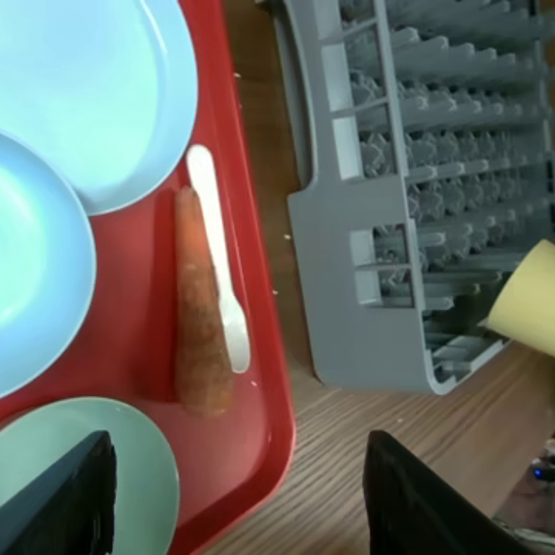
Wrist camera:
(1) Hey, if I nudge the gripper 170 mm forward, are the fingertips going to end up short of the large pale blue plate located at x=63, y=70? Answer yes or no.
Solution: Yes
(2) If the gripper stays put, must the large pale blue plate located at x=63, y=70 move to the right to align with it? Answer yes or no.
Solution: Yes
